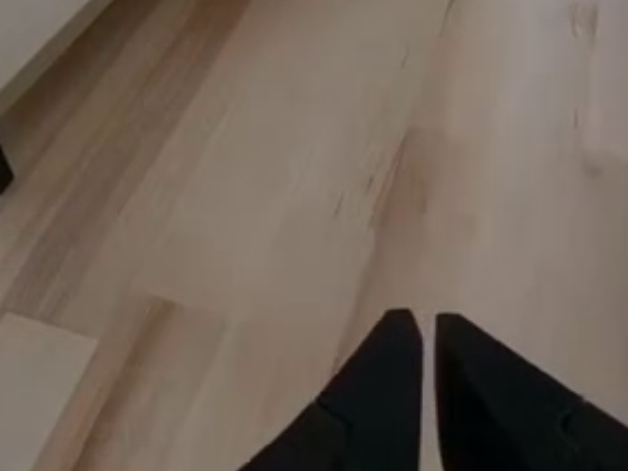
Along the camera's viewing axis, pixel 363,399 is 7.6 cm out.
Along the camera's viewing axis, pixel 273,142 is 35.9 cm out.
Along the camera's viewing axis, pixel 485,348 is 9.0 cm out.
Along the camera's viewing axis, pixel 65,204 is 32.8 cm out.
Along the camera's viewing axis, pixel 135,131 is 35.6 cm out.
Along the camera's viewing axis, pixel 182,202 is 33.4 cm out.
